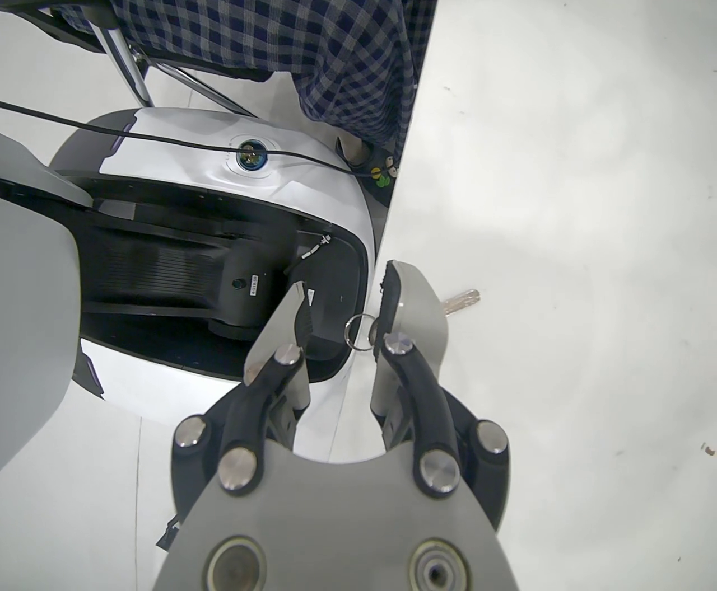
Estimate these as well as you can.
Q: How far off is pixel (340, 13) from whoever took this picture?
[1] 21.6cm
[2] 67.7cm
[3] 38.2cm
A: 1
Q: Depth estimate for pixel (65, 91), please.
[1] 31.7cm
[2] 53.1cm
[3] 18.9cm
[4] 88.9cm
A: 4
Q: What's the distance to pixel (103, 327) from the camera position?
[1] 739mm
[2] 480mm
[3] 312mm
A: 2
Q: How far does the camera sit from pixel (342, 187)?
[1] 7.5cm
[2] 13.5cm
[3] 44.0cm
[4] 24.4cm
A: 3
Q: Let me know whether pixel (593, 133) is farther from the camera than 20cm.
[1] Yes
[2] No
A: 2
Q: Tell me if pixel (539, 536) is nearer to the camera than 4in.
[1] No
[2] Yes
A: 1
